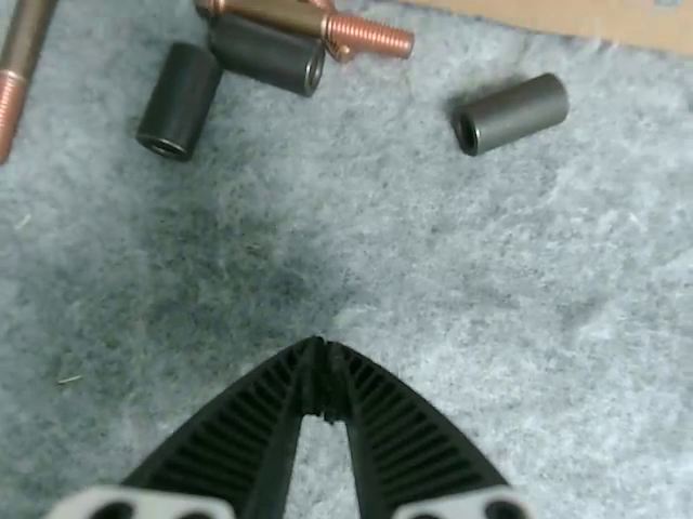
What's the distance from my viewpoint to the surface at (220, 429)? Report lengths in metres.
0.093 metres

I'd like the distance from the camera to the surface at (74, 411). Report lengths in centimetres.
14.6 centimetres

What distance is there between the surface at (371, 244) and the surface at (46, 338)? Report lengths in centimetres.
10.5 centimetres

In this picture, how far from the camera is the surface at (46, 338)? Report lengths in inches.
5.9 inches

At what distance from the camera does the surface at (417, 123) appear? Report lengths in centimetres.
17.1 centimetres

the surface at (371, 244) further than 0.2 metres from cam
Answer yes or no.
No

